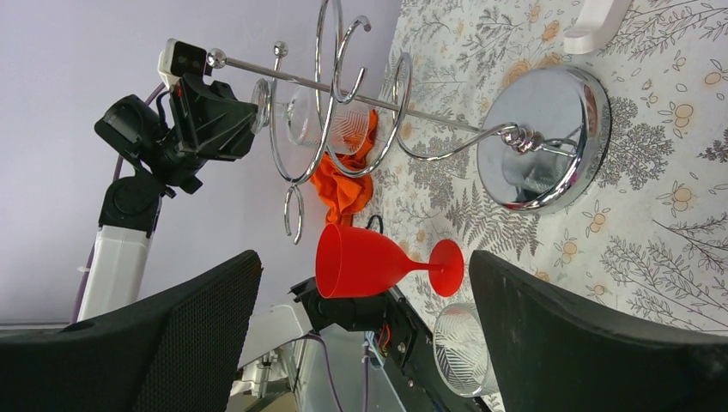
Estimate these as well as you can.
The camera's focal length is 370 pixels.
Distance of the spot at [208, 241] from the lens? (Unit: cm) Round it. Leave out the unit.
79
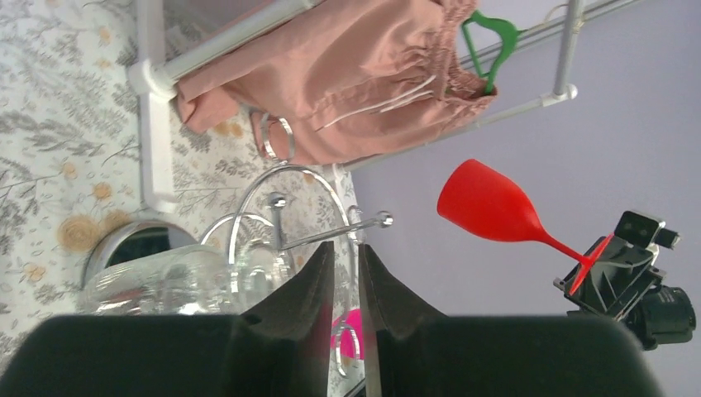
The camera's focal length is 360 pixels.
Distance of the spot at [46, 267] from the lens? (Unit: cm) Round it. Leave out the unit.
33
